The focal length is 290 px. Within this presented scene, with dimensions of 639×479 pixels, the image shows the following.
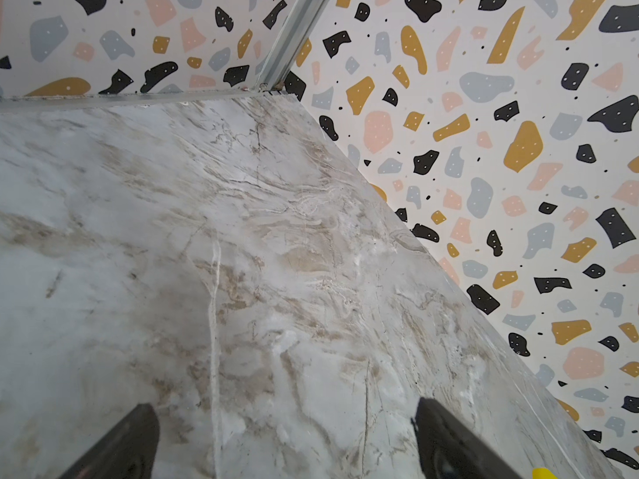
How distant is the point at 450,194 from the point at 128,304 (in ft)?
1.507

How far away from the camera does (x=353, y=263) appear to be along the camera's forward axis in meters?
0.344

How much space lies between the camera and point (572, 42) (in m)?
0.377

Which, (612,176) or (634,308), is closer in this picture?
(612,176)

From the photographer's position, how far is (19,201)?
15.9cm

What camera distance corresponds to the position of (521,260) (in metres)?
0.488

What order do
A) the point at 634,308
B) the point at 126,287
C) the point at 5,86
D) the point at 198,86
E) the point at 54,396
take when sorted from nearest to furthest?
the point at 54,396, the point at 126,287, the point at 5,86, the point at 198,86, the point at 634,308

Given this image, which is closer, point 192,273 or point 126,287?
point 126,287

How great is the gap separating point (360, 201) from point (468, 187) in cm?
16.6

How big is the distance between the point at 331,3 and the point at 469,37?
195 millimetres

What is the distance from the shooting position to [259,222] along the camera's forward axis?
0.281 meters

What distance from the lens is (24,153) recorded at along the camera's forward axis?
0.574 feet

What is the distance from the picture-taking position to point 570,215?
44.5cm

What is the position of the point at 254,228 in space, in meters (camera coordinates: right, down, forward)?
(-0.062, -0.009, 0.272)

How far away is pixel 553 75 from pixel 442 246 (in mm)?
244

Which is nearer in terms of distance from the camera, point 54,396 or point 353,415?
point 54,396

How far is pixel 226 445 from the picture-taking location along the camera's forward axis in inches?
6.42

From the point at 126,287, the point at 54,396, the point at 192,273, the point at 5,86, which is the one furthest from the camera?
the point at 5,86

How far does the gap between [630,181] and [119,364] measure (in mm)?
567

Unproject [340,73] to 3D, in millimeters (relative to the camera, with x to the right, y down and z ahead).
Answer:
(30, -241, 475)

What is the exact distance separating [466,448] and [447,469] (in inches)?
0.41

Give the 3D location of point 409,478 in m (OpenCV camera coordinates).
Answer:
(0.069, 0.176, 0.234)

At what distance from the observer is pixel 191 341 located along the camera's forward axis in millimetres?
181
